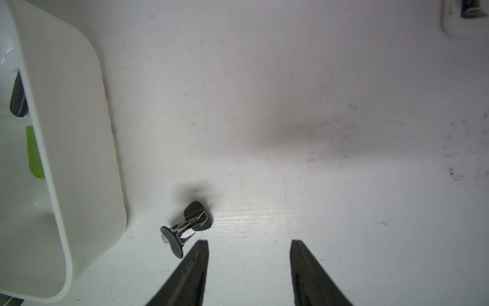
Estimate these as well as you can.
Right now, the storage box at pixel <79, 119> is 17 cm from the gripper tips.
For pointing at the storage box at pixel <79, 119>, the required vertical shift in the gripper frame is up.
